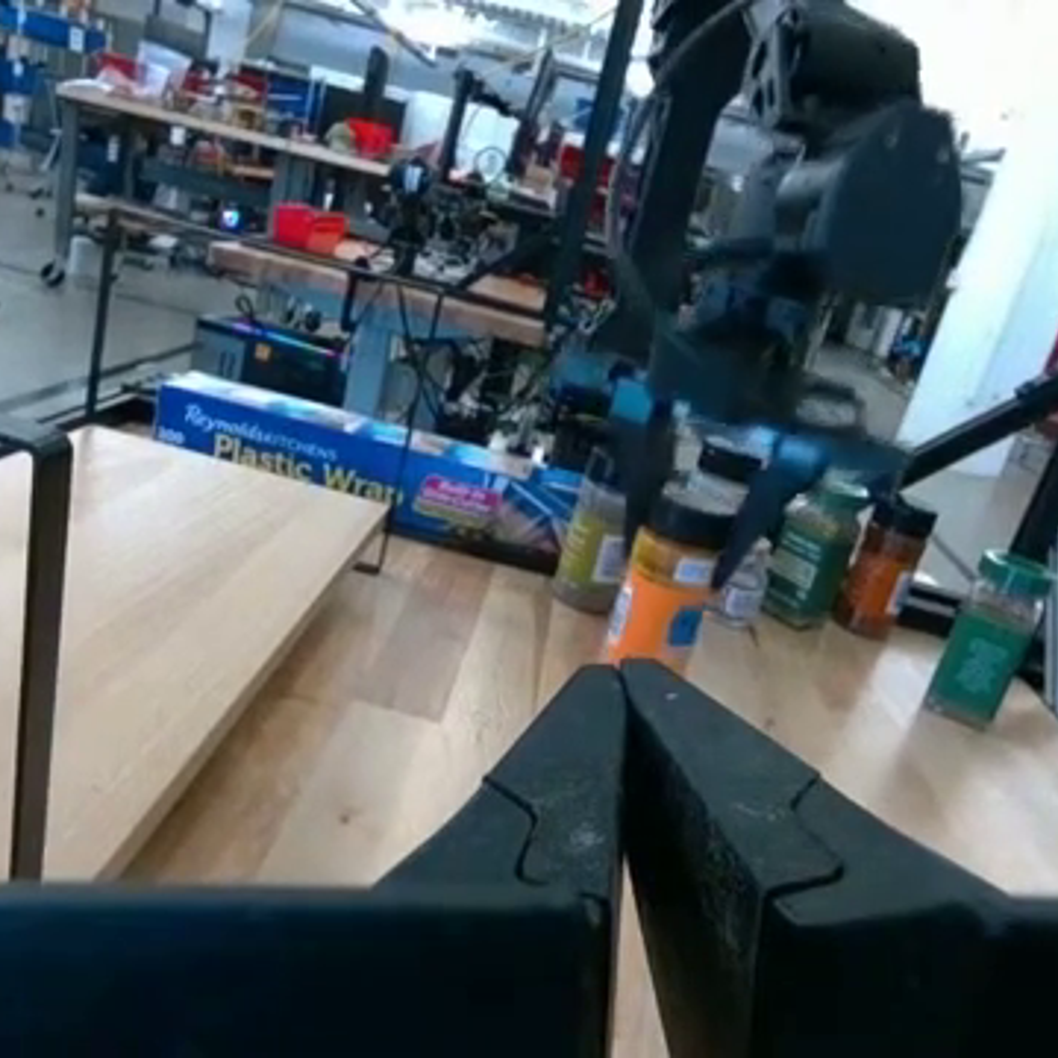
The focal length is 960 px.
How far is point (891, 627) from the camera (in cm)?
69.1
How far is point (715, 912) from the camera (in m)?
0.068
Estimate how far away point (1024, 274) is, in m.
3.131
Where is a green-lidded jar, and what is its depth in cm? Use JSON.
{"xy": [988, 645], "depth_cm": 57.8}
